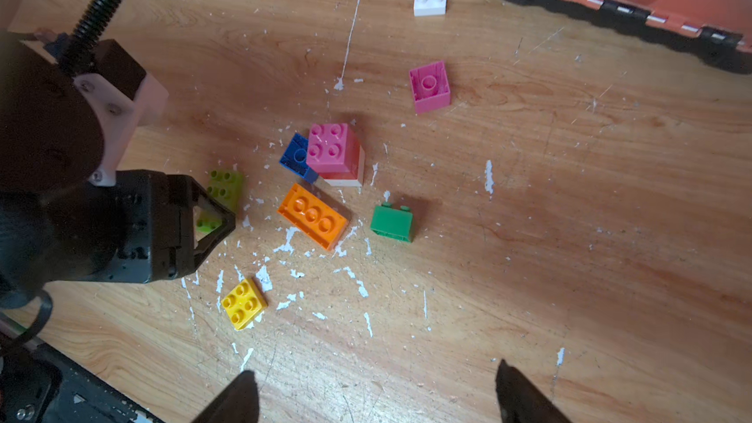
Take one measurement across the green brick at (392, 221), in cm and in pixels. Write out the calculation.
Physical span ≈ 3.2 cm
Edges: (373, 217), (412, 225)
Span in the image = √((412 - 373)² + (225 - 217)²) = 40 px
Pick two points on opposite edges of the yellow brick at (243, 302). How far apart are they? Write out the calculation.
Physical span ≈ 3.3 cm
Edges: (231, 290), (256, 316)
Span in the image = √((256 - 231)² + (316 - 290)²) = 36 px
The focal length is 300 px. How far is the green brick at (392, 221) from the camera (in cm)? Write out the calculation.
Depth = focal length × physical span / span in the image = 300 × 3.2 / 40 = 24.0 cm
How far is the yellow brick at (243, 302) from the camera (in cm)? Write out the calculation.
Depth = focal length × physical span / span in the image = 300 × 3.3 / 36 = 27.5 cm
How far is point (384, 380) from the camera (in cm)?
24.5
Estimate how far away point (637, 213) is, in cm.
23.1
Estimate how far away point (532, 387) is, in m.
0.081
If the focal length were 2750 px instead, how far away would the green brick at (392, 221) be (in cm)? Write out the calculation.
Depth = focal length × physical span / span in the image = 2750 × 3.2 / 40 = 220.0 cm
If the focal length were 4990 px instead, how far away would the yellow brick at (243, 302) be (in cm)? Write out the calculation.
Depth = focal length × physical span / span in the image = 4990 × 3.3 / 36 = 457.4 cm
